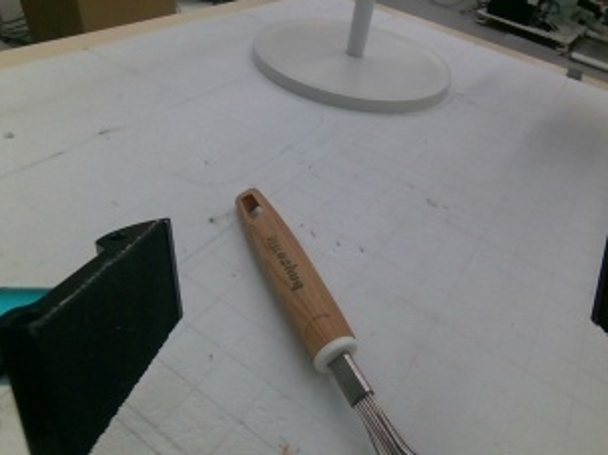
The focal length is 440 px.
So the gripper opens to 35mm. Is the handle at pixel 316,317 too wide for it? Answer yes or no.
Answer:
no
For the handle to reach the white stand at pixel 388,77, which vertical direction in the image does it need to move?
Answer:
up
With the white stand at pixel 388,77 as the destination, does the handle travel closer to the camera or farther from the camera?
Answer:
farther
